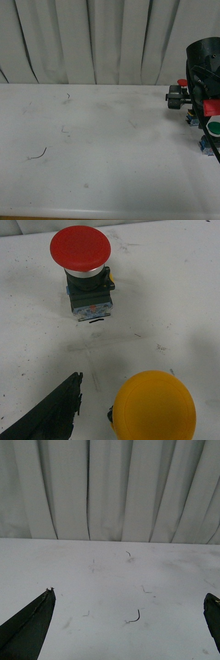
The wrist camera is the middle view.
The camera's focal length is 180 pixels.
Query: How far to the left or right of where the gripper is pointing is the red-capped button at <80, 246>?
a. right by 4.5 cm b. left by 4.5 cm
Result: b
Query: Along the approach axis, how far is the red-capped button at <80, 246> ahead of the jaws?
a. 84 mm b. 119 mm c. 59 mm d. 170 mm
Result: c
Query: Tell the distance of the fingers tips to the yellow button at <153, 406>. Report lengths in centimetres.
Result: 2.2 cm
